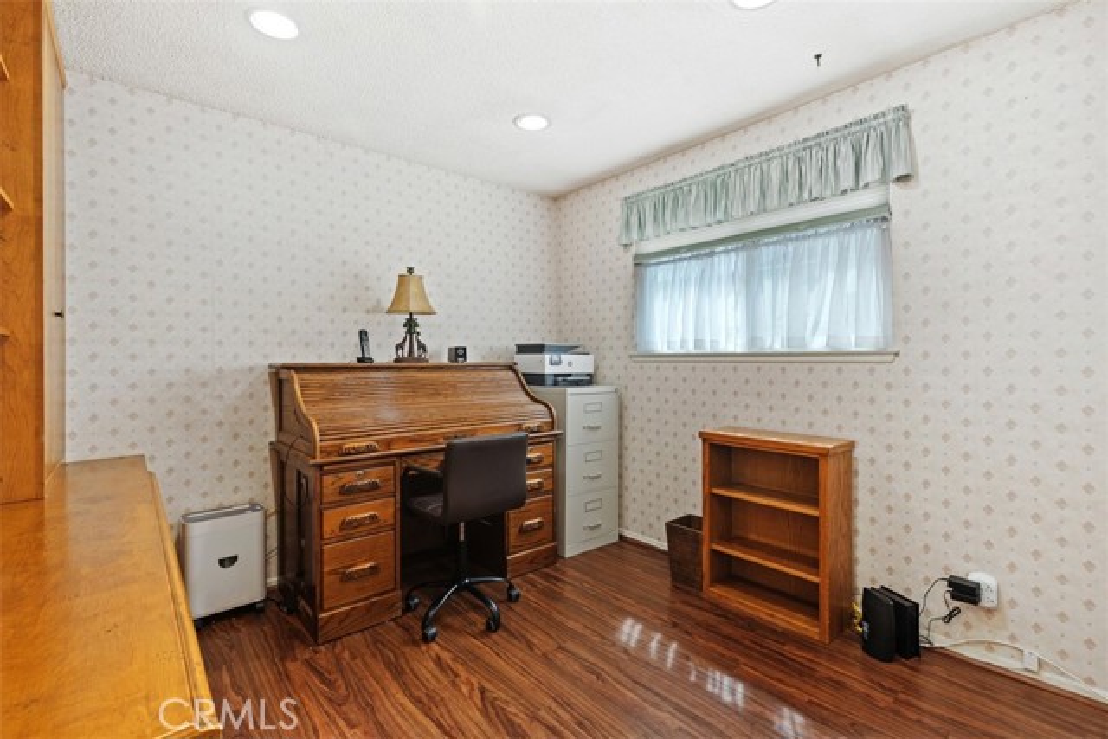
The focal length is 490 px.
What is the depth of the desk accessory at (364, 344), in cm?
270.0
